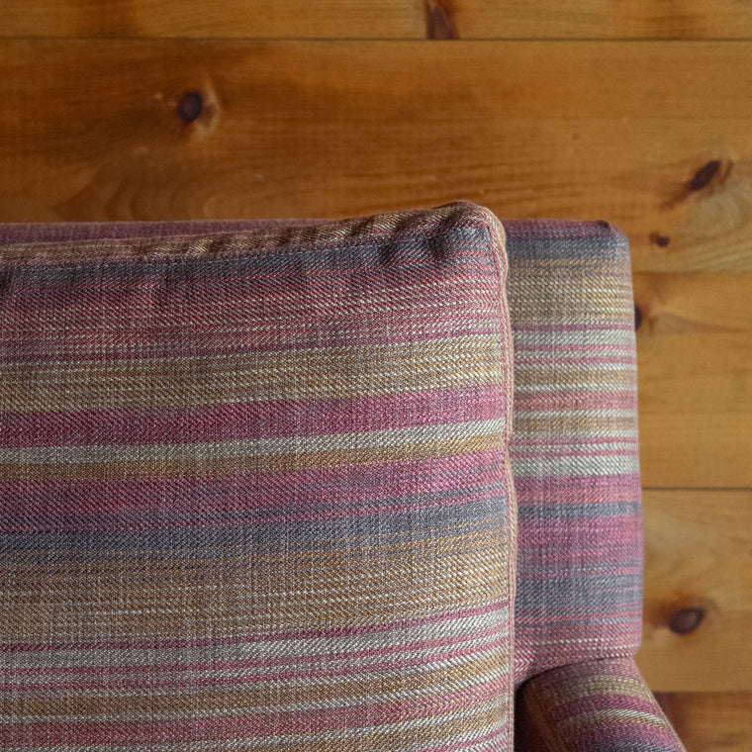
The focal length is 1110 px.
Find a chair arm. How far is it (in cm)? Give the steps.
Position in the image: (592, 711)
Opposite edges: (517, 707), (667, 719)
Span in pixels = sqrt((667 - 517)**2 + (719 - 707)**2) = 150 px
Real span ~ 10.5 cm
Depth = focal length * real span / span in pixels = 1110 * 10.5 / 150 = 77.7 cm
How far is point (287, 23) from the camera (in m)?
0.994
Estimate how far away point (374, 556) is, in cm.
68.6
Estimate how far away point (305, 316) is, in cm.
68.8
